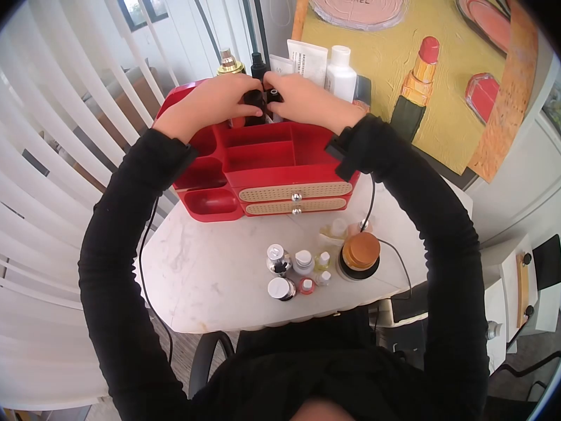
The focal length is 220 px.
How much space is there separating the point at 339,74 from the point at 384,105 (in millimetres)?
534

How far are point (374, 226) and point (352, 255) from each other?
16.0 cm

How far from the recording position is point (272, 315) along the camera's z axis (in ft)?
1.274

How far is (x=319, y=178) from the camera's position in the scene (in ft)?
1.155

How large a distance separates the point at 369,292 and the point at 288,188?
0.891ft

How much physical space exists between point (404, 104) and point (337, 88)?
1.766 feet

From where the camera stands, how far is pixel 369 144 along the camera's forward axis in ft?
0.709

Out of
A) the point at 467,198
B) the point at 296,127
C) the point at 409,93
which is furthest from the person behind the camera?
the point at 409,93

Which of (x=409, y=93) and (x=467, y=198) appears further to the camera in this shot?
(x=409, y=93)

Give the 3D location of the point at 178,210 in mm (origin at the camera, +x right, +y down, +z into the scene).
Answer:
(-255, -1, 498)

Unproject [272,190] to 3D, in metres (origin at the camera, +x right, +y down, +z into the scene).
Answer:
(-0.014, -0.034, 0.367)

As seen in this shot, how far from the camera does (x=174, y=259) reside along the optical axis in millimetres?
448

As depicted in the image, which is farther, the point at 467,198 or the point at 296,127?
the point at 467,198

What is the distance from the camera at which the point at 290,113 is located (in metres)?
0.259

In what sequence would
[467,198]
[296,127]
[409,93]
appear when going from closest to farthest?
[296,127] < [467,198] < [409,93]

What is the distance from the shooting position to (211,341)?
1.483ft

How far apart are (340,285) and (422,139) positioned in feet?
2.127

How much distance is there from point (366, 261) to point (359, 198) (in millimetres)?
172

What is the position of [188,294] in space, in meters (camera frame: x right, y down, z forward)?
(-0.199, 0.180, 0.408)

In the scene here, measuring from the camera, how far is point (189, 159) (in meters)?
0.258

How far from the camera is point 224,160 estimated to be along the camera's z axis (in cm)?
32.8

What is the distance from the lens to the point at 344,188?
0.364 meters
